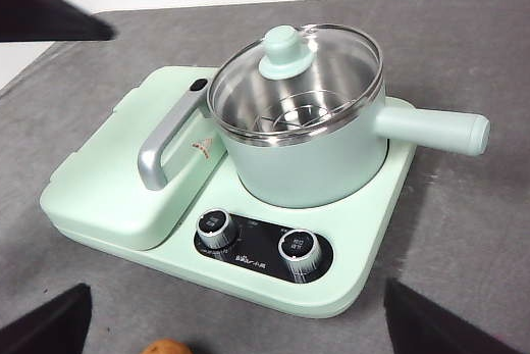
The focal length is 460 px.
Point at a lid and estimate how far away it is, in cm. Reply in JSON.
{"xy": [303, 81], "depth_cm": 39.6}
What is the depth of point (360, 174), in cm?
40.3
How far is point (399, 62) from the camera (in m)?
0.604
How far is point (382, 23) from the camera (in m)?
0.675
